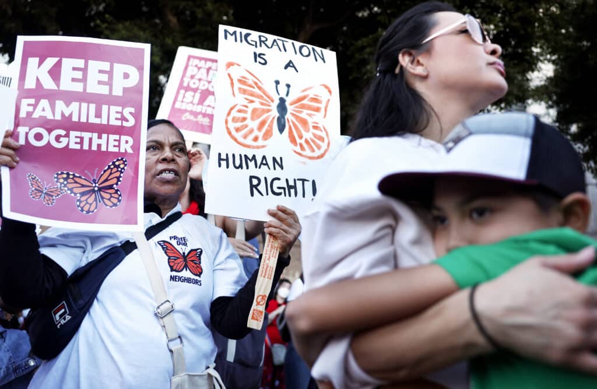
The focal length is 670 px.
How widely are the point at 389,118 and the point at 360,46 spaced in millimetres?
9908

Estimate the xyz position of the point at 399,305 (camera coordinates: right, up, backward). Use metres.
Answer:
(0.19, -0.21, -1.26)

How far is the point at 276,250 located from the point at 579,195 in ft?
5.61

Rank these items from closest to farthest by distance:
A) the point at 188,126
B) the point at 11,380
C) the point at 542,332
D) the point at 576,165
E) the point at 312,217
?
the point at 542,332, the point at 576,165, the point at 312,217, the point at 11,380, the point at 188,126

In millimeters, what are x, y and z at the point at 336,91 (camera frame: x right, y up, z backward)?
(183, 495, -3219)

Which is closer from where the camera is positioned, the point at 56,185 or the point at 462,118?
the point at 462,118

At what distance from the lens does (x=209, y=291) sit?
9.68ft

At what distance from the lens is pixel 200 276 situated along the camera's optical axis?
2914 millimetres

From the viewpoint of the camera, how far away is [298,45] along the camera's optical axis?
323cm

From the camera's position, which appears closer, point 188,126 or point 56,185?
point 56,185

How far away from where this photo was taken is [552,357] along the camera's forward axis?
3.66ft

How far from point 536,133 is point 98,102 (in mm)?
2071

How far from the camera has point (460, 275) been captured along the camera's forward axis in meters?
1.23

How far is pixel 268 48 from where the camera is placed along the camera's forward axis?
319 centimetres

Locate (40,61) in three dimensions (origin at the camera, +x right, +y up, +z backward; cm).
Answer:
(-109, 56, -282)

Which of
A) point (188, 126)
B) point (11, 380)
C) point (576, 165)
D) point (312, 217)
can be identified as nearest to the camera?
point (576, 165)

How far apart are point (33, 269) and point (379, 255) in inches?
66.0

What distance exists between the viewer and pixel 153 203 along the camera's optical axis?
3225 mm

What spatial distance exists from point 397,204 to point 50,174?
1.78 metres

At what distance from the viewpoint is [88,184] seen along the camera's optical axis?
2.78 meters

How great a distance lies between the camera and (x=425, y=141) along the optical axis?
1700 mm

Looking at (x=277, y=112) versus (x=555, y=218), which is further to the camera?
(x=277, y=112)

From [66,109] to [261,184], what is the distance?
0.88m
